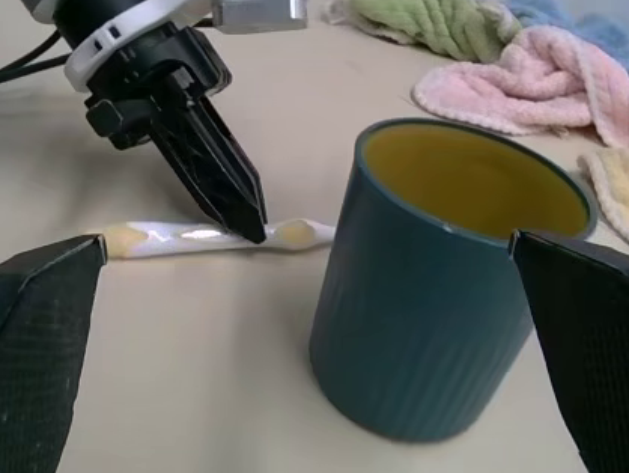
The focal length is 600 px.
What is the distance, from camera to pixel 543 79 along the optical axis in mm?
547

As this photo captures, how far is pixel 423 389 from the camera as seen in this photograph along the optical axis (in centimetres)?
20.8

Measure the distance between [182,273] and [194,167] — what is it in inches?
1.97

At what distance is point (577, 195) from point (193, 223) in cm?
17.9

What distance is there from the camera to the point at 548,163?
0.742 ft

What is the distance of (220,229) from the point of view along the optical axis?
292 millimetres

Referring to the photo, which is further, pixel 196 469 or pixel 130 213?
pixel 130 213

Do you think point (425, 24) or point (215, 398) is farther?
point (425, 24)

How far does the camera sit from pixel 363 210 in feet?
0.64

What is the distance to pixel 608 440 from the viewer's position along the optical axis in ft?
0.25

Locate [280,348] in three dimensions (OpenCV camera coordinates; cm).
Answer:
(-1.4, 4.6, 25.0)

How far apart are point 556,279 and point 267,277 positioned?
200mm

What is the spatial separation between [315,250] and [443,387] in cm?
11.6

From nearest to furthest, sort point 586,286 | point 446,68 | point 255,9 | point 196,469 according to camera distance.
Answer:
point 586,286 < point 196,469 < point 255,9 < point 446,68

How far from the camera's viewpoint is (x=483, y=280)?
0.18 metres

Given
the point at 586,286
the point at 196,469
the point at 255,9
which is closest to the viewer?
the point at 586,286

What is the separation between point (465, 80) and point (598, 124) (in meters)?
0.12

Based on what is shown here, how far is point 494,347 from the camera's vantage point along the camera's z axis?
0.661 feet

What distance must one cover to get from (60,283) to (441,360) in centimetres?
14.6

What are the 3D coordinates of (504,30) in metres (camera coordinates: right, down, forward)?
(0.197, -0.213, 0.610)

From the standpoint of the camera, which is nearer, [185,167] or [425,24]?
[185,167]

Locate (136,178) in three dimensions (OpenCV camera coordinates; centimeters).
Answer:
(-9.8, -3.2, 32.3)

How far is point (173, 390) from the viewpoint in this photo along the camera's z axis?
223 mm
